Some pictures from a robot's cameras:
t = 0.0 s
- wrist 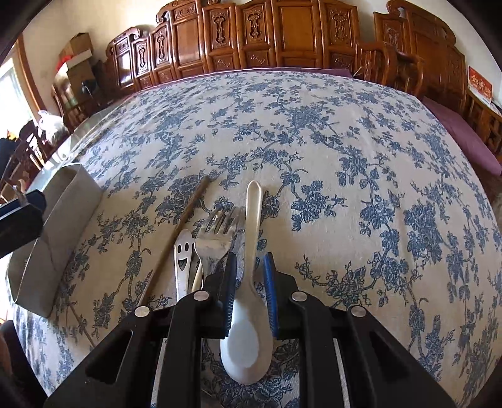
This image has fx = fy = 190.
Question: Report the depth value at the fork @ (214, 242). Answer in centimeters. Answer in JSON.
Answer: {"value_cm": 12.8}

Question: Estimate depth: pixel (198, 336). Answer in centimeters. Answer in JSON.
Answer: {"value_cm": 5.9}

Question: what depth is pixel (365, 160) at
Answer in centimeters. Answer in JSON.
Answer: {"value_cm": 17.9}

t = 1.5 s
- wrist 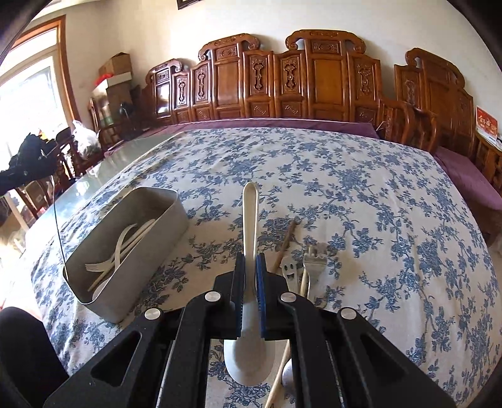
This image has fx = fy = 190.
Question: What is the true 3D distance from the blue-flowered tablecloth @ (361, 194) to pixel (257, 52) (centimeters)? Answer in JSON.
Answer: {"value_cm": 128.6}

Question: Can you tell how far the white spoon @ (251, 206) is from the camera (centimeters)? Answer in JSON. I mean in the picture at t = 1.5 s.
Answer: {"value_cm": 14.8}

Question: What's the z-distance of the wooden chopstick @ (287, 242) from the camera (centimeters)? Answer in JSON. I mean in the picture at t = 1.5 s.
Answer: {"value_cm": 24.4}

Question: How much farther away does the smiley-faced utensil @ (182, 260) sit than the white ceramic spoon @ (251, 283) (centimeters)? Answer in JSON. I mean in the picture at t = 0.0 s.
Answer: {"value_cm": 2.3}

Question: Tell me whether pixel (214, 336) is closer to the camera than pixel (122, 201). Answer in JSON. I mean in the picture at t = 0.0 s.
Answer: {"value": true}

